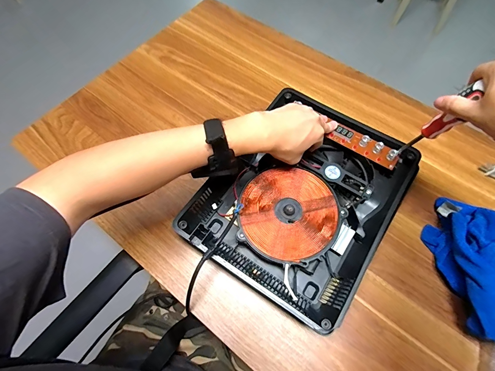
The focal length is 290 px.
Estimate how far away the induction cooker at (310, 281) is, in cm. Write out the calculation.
Opposite edges: (341, 113), (252, 288)
True span: about 32.9 cm
Span in the image = sqrt((341 - 252)^2 + (288 - 113)^2) = 196 px
Depth = focal length * true span / span in the image = 290 * 32.9 / 196 = 48.7 cm
